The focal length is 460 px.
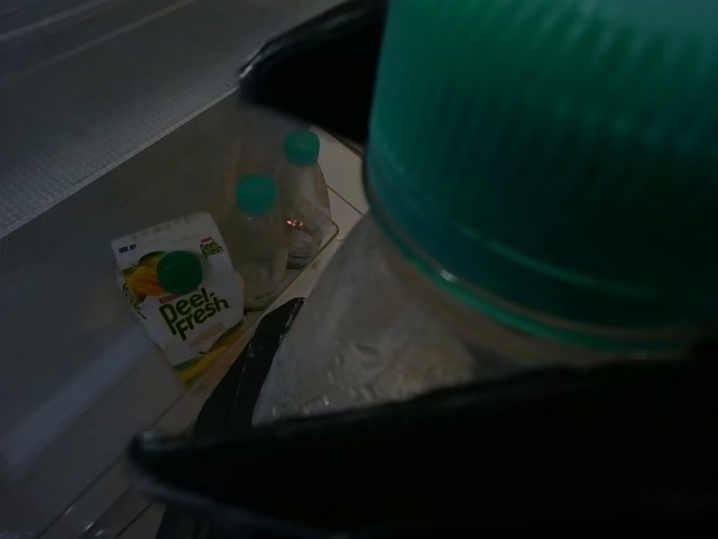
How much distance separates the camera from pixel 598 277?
63 millimetres

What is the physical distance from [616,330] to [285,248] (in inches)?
12.72

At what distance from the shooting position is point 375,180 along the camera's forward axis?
8.3 cm

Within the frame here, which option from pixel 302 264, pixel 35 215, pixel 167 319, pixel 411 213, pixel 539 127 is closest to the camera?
pixel 539 127

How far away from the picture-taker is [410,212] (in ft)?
0.26

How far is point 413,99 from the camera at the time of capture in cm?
6.8

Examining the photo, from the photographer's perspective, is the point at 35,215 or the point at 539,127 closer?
the point at 539,127

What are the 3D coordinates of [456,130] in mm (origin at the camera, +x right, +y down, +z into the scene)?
(13, -19, 64)

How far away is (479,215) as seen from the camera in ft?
0.22

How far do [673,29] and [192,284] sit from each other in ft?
0.89

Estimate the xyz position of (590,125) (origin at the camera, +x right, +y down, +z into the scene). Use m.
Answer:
(0.026, -0.016, 0.051)

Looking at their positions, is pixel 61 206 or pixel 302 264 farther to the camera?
pixel 302 264

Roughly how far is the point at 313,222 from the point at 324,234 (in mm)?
33

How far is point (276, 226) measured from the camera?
0.34 metres

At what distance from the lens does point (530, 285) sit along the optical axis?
72mm

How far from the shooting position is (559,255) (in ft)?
0.20
